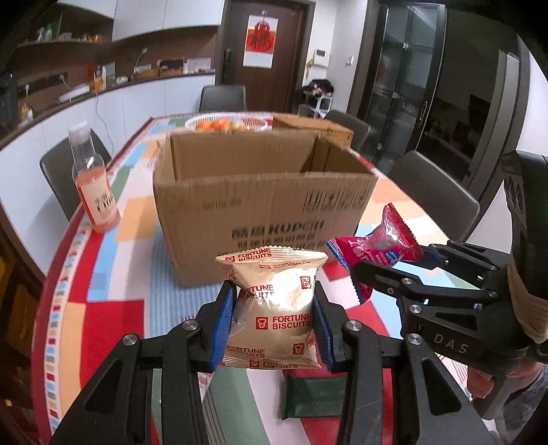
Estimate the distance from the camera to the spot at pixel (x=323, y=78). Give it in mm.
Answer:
Roughly 1929 mm
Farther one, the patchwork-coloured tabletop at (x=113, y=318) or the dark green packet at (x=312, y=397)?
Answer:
The patchwork-coloured tabletop
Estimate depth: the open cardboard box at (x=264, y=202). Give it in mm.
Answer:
Roughly 187 mm
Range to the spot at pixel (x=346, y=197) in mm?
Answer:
Roughly 214 mm
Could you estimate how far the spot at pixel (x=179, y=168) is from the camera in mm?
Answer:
Roughly 277 mm
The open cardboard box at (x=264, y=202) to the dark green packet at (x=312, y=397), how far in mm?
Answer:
Roughly 200 mm
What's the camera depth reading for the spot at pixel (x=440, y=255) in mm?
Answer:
Roughly 133 mm
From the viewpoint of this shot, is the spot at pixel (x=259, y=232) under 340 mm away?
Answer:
Yes
